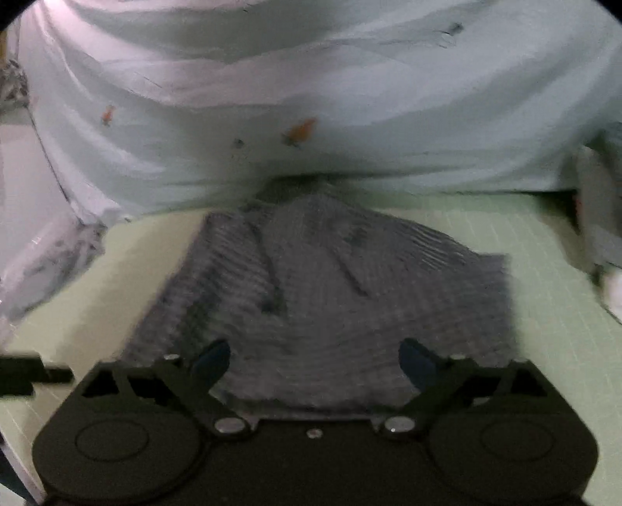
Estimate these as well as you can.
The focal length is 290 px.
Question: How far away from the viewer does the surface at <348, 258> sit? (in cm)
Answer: 33.2 cm

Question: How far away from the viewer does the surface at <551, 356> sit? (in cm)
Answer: 21.3 cm

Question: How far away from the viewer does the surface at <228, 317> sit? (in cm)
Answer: 28.9 cm

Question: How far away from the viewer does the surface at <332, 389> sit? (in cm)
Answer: 22.0 cm

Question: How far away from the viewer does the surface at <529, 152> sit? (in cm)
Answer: 36.0 cm

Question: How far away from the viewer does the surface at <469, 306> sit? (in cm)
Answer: 23.9 cm

